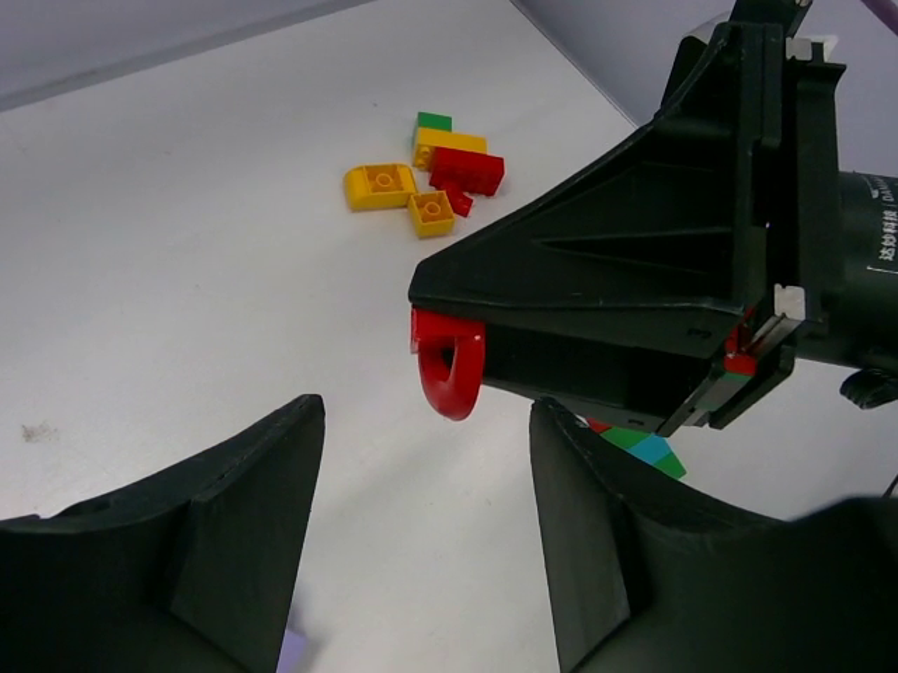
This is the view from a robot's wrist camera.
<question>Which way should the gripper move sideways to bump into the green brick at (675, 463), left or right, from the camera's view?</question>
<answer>right</answer>
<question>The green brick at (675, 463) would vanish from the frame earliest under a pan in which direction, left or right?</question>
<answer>left</answer>
